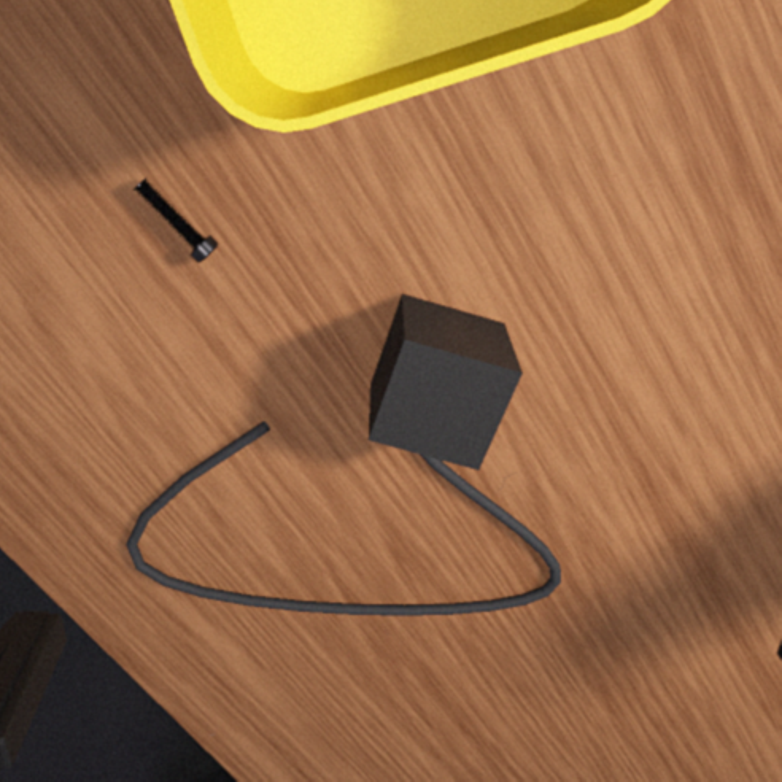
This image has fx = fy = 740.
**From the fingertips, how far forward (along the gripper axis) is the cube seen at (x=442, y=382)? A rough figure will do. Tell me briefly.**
Approximately 4in.

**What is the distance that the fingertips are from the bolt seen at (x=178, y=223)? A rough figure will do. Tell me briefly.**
Distance is 6in.

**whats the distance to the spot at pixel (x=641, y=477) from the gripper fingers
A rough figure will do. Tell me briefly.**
It's 7in.

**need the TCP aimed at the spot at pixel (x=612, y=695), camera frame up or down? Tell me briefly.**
Head down to aim at the spot at pixel (x=612, y=695).

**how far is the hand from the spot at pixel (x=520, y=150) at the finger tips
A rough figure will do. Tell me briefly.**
My estimate: 6in.

